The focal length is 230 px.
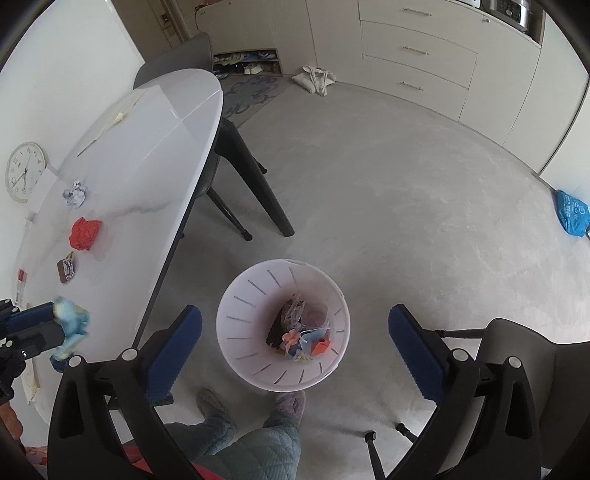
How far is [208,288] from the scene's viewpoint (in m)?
1.037

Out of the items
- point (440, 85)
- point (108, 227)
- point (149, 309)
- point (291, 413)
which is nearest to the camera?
point (149, 309)

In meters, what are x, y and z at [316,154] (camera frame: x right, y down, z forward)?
(0.133, -0.524, 1.268)

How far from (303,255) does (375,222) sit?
1.239ft

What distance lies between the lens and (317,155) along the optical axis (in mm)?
1261

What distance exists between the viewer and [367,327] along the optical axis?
0.850 meters

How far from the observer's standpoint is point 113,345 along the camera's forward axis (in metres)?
0.196

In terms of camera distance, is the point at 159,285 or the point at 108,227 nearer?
the point at 159,285

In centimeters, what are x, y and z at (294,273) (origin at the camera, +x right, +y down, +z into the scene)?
(-0.1, 6.5, 49.0)

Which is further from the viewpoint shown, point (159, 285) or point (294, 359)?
point (294, 359)

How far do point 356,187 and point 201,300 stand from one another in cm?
96.1

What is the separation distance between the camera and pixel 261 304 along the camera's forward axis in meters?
0.557

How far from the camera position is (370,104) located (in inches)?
55.16

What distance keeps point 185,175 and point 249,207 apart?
0.919m

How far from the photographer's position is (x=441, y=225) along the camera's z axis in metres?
0.960

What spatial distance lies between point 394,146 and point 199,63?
1.141m

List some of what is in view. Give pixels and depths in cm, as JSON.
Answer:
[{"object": "white bin", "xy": [236, 332], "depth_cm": 46.3}]

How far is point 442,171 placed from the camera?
107.9 cm
